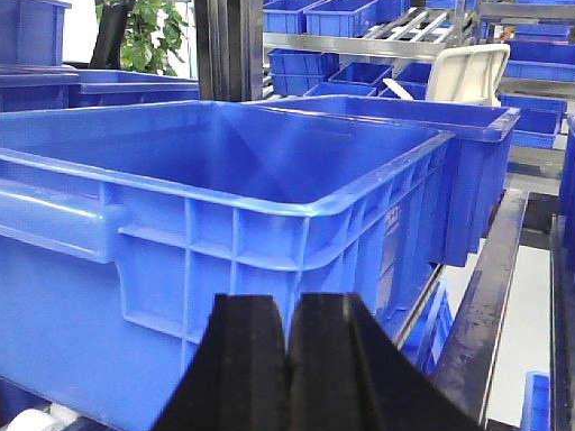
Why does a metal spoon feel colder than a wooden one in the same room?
Metal conducts heat away from your hand faster than wood does.
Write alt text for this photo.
A dark gripper in front of a large plastic bin, with more bins on racks behind it.
How much farther into the scene does the spot at column 46, row 138 lie than the spot at column 262, row 266? Use inches.
Approximately 8.3 inches
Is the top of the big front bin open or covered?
The top of the big front bin is open.
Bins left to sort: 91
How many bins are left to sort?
91 bins
Tell me which of the blue bin at column 185, row 191 and the spot at column 218, row 45 is more distant from the lens.
The spot at column 218, row 45
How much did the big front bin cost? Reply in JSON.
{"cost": null, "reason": "The photo can't show what the bin cost."}
In this picture, how far from the camera is the spot at column 62, row 396? Use inches.
Approximately 13.8 inches
